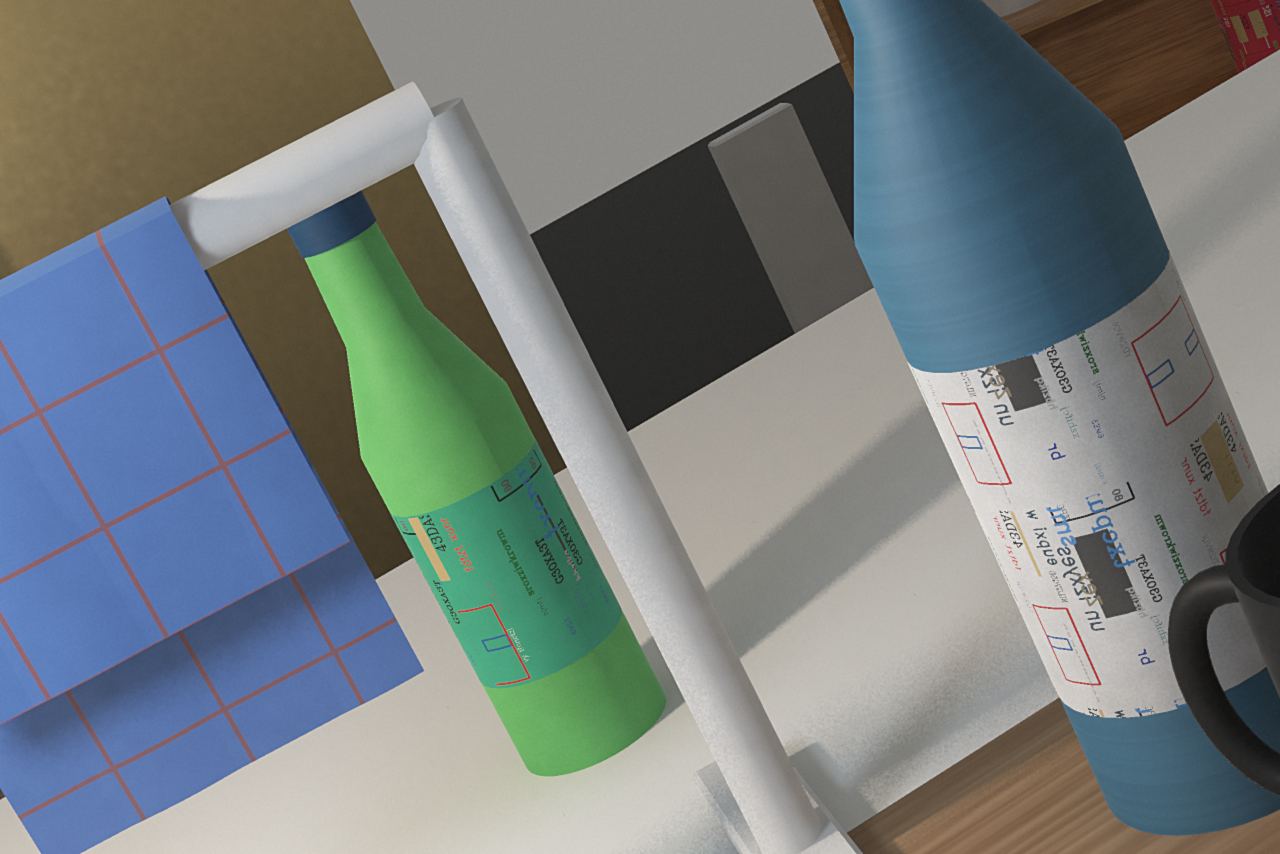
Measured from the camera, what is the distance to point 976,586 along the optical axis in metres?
0.880

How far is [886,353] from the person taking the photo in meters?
1.171

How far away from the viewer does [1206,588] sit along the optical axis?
595 mm

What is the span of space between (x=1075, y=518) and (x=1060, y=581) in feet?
0.070

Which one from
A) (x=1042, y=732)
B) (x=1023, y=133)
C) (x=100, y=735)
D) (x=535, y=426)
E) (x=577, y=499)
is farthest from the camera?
(x=535, y=426)

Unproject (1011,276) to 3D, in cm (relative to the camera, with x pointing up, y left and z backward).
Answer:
(3.8, -9.5, -60.9)

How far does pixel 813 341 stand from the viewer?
4.074ft

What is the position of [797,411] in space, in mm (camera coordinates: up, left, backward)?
(7, -76, -1152)

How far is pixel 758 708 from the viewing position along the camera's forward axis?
72.0 centimetres

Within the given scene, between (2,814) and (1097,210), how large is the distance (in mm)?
715

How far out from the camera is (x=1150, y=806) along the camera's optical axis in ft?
2.191

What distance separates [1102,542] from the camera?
633mm

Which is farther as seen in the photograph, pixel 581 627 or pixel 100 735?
pixel 581 627

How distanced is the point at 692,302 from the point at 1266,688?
11.290 ft

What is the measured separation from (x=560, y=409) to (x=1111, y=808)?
0.197 m

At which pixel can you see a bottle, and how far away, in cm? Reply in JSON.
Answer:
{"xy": [480, 510], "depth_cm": 85.7}

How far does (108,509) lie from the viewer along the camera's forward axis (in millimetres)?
657

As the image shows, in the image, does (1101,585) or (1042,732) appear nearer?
(1101,585)
